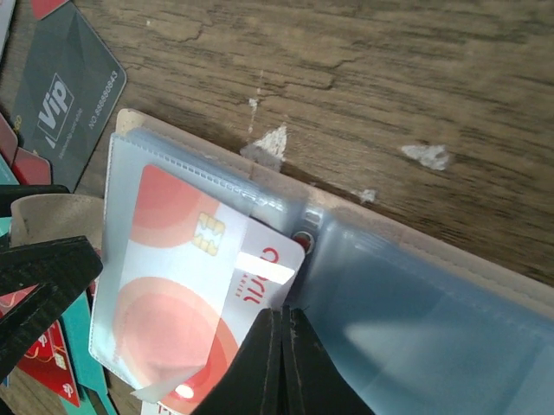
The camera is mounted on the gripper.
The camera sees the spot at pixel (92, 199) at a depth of 135 mm.
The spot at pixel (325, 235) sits 86 mm from the camera.
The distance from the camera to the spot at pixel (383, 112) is 78 mm.
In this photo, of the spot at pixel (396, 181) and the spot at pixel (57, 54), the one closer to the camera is the spot at pixel (396, 181).
